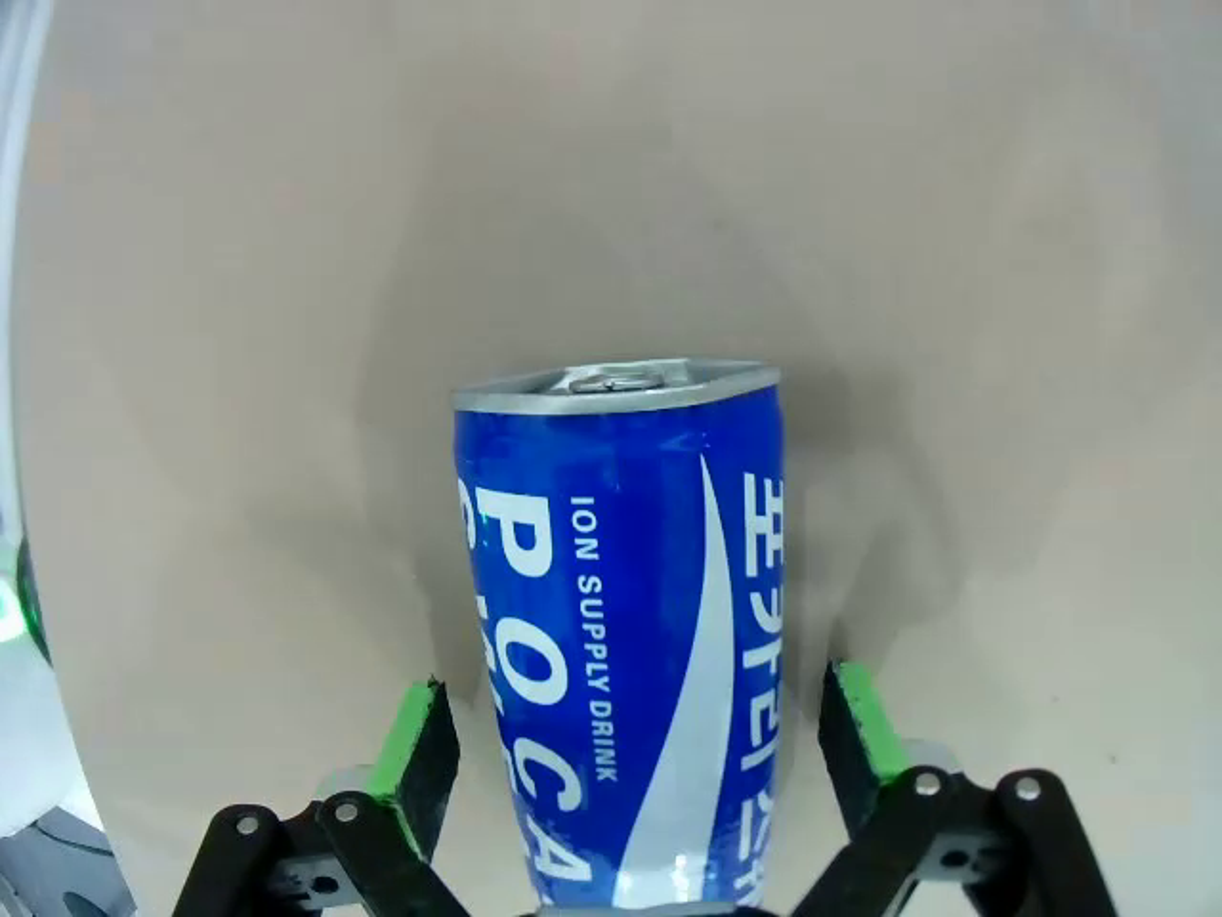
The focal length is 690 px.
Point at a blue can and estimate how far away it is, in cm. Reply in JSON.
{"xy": [621, 486], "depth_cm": 9.1}
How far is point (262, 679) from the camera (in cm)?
16.8
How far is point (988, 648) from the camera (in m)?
0.15
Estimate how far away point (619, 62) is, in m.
0.12
